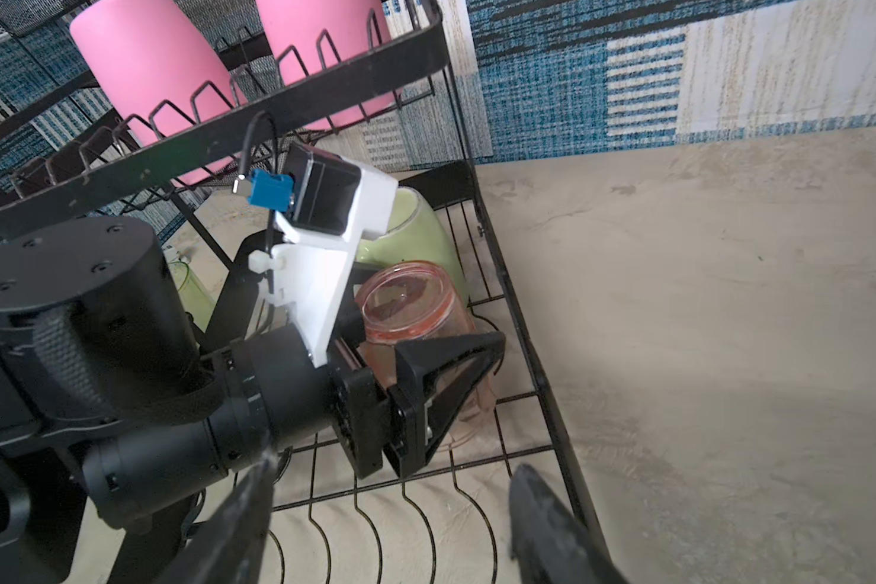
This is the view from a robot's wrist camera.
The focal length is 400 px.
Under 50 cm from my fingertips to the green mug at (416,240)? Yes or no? yes
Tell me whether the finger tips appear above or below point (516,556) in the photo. above
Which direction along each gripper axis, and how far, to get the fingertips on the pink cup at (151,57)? 14.7 cm left, 8.5 cm up, 20.3 cm forward
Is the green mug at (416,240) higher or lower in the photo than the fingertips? higher
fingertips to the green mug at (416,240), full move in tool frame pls 1.6 cm right, 2.8 cm down, 20.8 cm forward
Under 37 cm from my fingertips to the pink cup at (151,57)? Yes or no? yes
